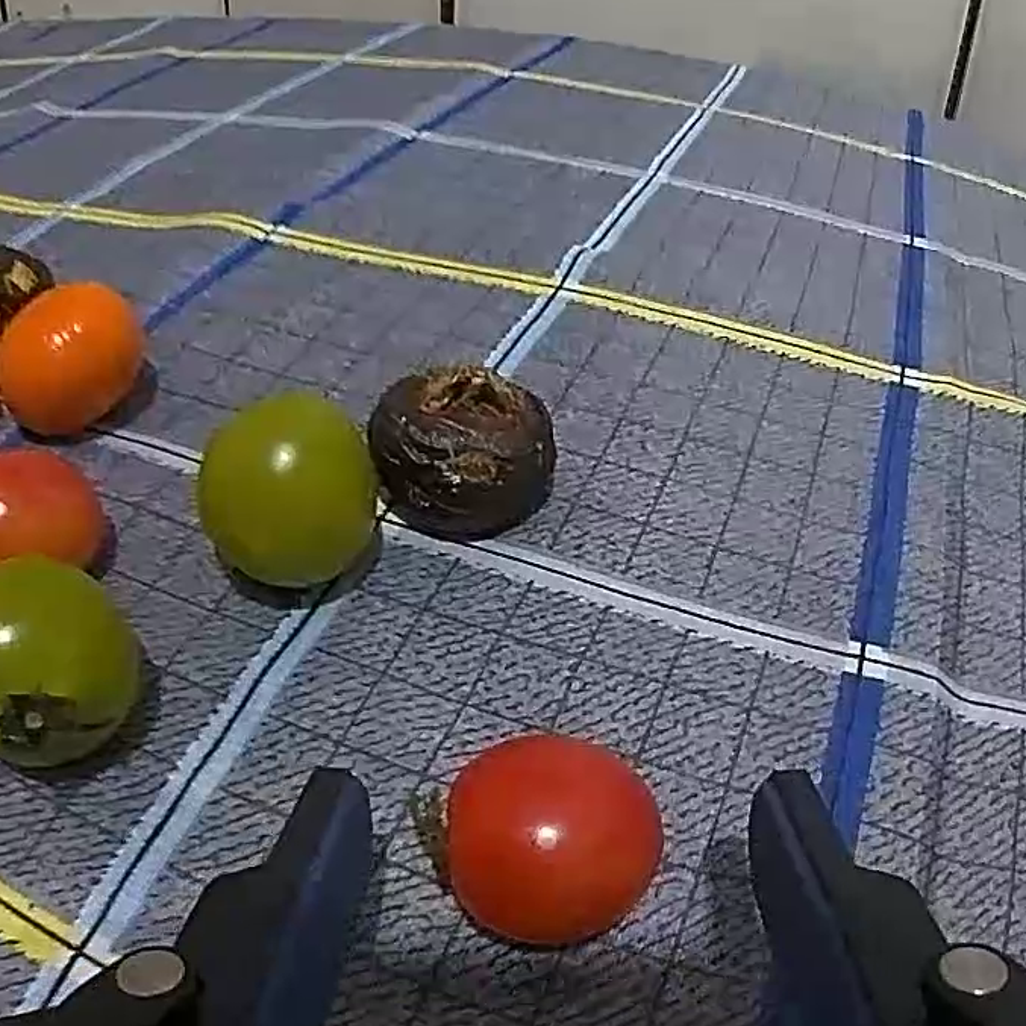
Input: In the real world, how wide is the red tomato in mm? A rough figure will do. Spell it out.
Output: Thirty-one millimetres
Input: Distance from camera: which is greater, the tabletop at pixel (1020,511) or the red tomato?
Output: The tabletop
